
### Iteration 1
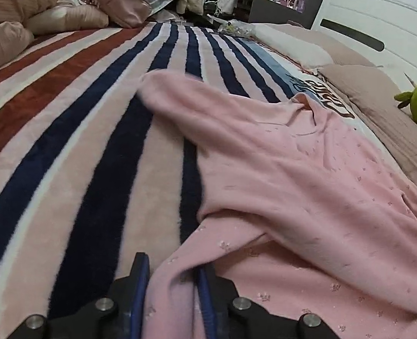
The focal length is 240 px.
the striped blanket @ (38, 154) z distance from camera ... 16.4 cm
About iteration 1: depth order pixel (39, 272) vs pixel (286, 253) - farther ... pixel (286, 253)

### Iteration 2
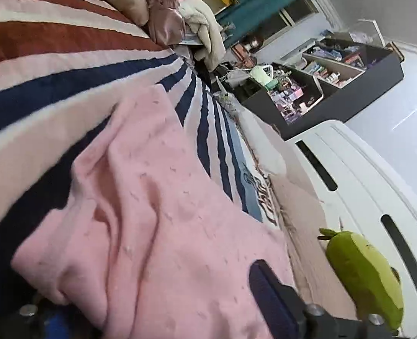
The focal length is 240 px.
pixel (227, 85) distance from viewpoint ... 187.5 cm
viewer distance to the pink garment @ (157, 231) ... 13.0 cm
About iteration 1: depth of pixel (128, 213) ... 14.3 cm
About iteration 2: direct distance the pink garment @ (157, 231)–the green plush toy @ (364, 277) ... 62.7 cm
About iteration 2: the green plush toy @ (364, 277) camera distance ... 48.1 cm
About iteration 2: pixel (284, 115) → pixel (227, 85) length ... 52.0 cm
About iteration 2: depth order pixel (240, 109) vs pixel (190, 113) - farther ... pixel (240, 109)
